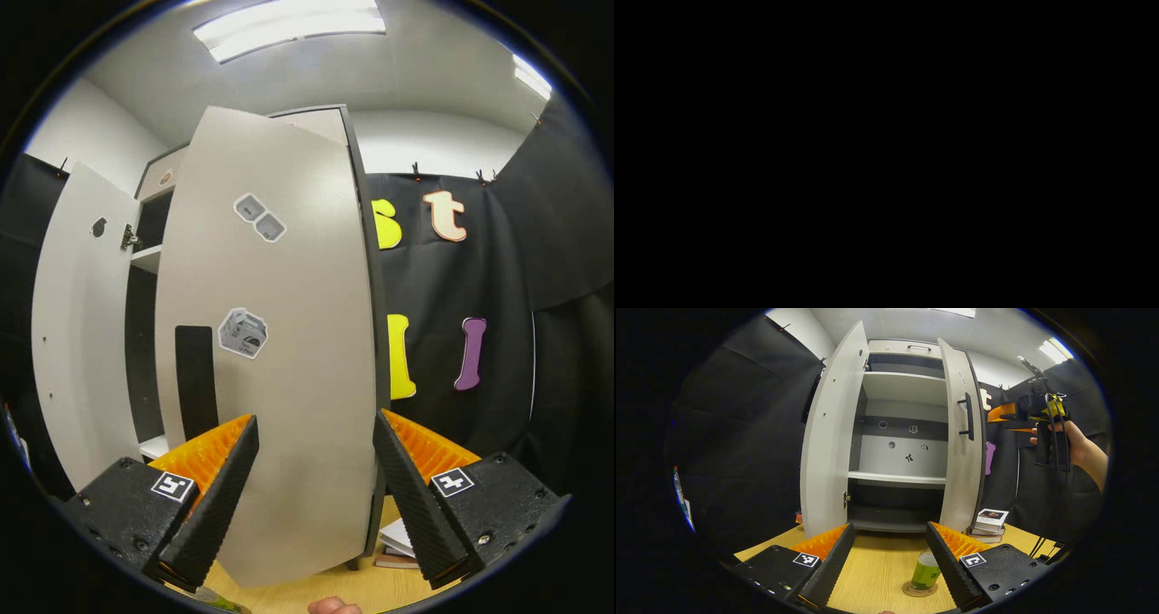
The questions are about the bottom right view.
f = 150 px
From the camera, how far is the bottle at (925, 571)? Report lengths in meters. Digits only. 0.206
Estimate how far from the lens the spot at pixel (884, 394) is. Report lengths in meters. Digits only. 0.660
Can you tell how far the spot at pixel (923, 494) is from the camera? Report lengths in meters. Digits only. 0.696
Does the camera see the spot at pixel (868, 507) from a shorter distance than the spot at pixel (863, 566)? No.
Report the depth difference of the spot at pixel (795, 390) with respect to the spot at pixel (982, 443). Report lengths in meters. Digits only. 0.358
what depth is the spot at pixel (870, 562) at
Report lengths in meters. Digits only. 0.378
